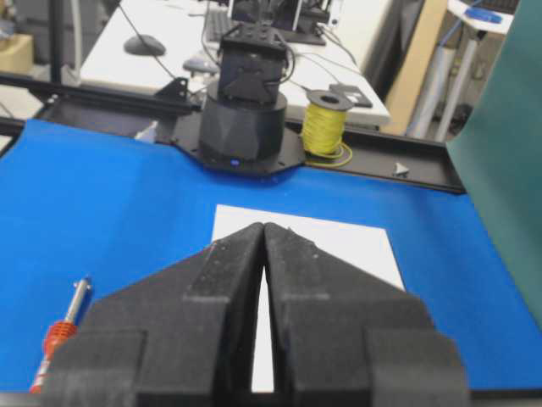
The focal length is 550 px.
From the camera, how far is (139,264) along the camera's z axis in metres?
0.579

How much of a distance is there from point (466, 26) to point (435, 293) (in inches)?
85.09

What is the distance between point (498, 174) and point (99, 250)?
52.4 cm

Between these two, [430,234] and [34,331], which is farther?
[430,234]

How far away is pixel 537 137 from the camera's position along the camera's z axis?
2.141 ft

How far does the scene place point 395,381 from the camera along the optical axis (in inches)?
2.63

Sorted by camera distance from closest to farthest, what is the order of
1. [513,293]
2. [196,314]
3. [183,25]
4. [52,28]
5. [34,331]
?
1. [196,314]
2. [34,331]
3. [513,293]
4. [52,28]
5. [183,25]

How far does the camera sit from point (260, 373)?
0.482 metres

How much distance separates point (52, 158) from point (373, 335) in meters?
0.732

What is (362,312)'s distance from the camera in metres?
0.078

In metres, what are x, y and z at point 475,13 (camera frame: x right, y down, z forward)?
(0.853, -0.813, 2.255)

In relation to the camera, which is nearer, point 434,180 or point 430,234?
point 430,234

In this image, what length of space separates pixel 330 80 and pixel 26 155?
0.763 metres

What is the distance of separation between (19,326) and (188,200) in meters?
0.275

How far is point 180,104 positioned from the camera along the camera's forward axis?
950 mm

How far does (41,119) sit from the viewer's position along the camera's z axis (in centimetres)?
86.1

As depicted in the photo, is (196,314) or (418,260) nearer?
(196,314)

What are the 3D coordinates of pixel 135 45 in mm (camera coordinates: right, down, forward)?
(-294, -368, 1221)

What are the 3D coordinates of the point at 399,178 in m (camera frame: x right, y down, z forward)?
(0.207, -0.052, 0.865)

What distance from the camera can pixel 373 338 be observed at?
0.073 m

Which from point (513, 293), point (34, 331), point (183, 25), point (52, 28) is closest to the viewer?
point (34, 331)

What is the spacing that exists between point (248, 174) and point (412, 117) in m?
2.055

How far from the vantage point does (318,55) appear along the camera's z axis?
1460 millimetres
